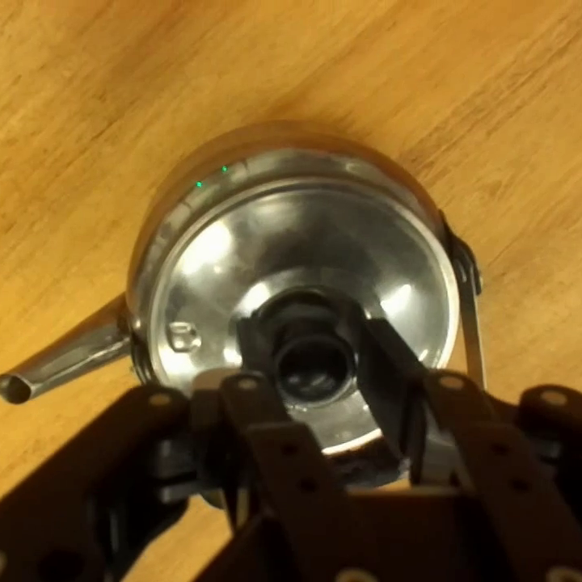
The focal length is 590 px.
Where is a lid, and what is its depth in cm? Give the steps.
Position in the image: (308, 231)
Edge pixels: (152, 291), (450, 263)
Apparent size = √((450 - 152)² + (291 - 263)²) = 299 px
Physical size ≈ 8.8 cm
Depth = focal length × physical size / apparent size = 590 × 8.8 / 299 = 17.4 cm
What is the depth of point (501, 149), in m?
0.237
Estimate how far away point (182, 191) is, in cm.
18.0
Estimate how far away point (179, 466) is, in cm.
11.7
